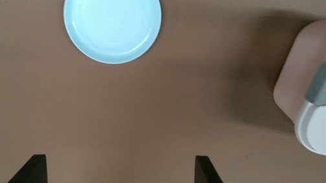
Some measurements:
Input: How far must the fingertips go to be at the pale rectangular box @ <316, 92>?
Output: That's about 14.2 inches.
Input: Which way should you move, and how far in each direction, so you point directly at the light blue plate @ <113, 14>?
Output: 1.4 inches to the left and 6.0 inches up, roughly.
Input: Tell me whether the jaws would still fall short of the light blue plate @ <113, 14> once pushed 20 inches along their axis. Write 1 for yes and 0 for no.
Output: 0
